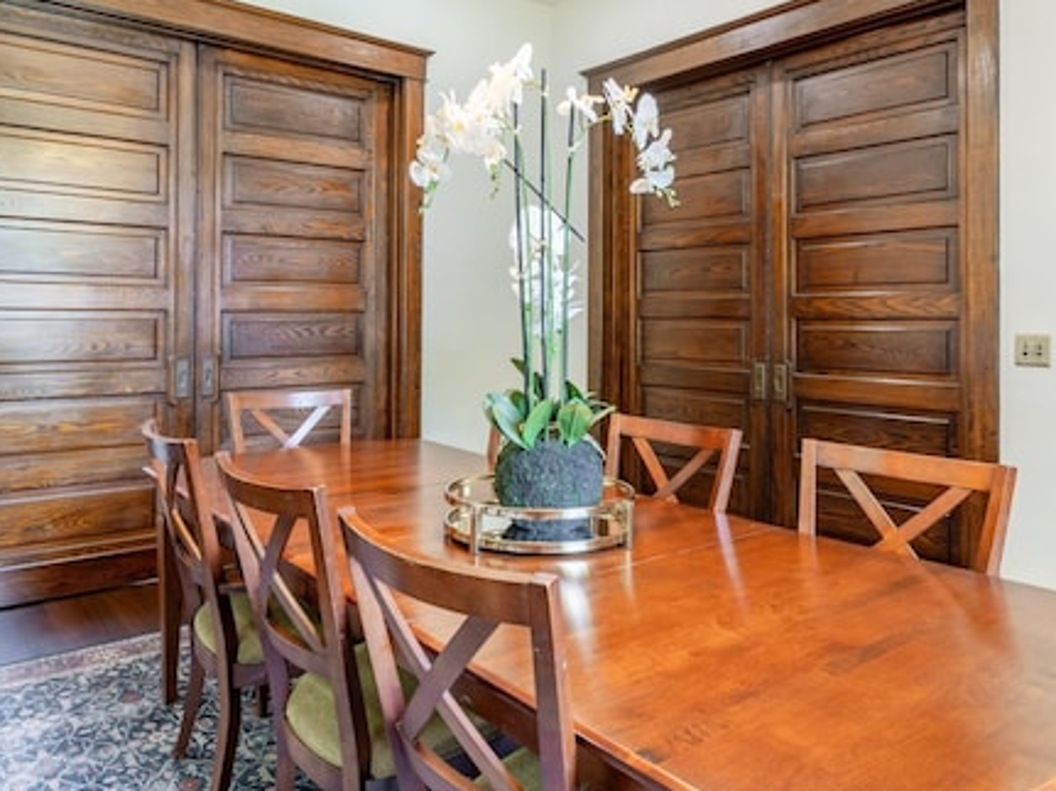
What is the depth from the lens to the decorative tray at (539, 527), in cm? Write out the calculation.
Opposite edges: (445, 511), (633, 518)
Actual size across the view ~ 37.2 cm
Size in pixels = sqrt((633 - 445)**2 + (518 - 511)**2) = 188 px
Focal length ~ 830 px
Depth = focal length * actual size / size in pixels = 830 * 37.2 / 188 = 164.2 cm
